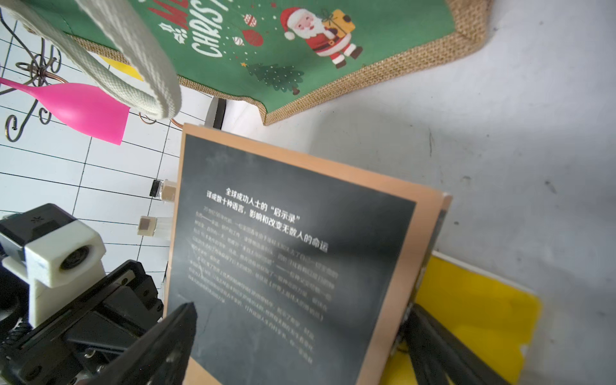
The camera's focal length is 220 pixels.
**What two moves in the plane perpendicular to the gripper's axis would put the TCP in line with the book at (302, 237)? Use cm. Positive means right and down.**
[0.1, -3.0]

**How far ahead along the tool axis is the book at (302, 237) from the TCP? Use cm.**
1.3

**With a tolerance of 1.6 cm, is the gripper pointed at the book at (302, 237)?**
No

